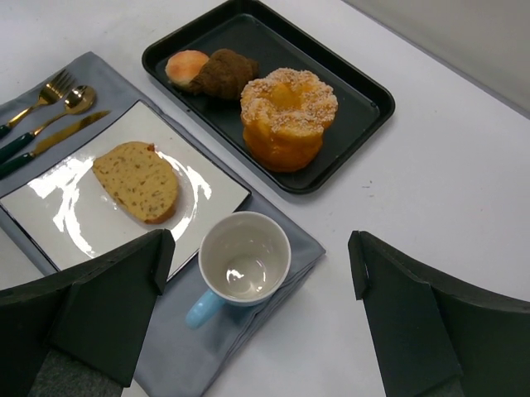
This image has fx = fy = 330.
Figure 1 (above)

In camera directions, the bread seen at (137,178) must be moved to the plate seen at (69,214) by 8.0 centimeters to the left, 4.4 centimeters down and 0.5 centimeters back.
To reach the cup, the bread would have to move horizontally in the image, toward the right.
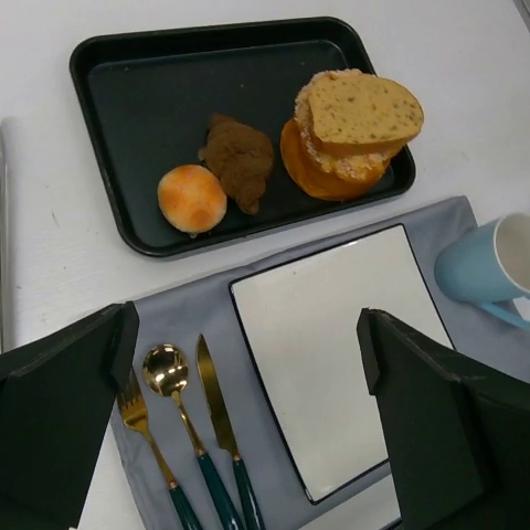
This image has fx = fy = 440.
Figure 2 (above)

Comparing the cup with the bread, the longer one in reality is the cup.
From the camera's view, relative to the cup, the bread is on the left.
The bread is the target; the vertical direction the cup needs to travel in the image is up.
